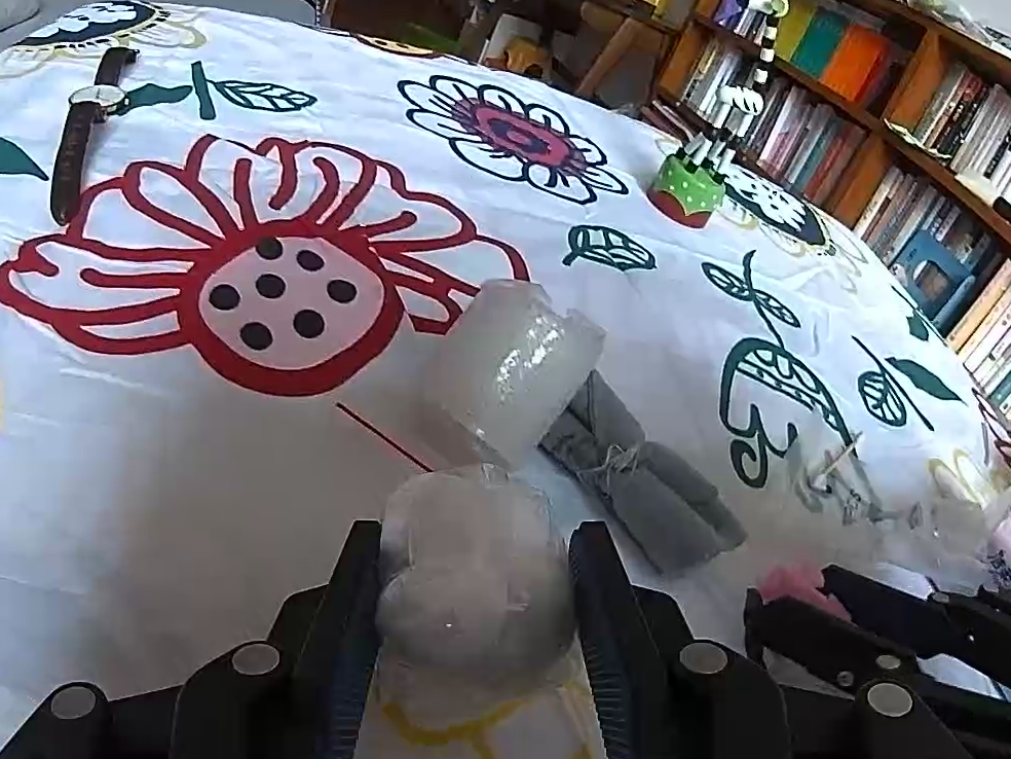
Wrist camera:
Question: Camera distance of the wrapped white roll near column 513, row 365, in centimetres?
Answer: 16.3 centimetres or so.

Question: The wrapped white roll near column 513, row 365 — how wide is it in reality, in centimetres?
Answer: The wrapped white roll near column 513, row 365: about 3.7 centimetres.

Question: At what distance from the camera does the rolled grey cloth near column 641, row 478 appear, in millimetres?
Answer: I'd say 176 millimetres.

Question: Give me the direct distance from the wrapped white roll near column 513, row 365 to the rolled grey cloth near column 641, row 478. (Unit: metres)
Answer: Around 0.051 metres.

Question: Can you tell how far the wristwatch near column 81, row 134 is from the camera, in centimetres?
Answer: The wristwatch near column 81, row 134 sits about 20.8 centimetres away.

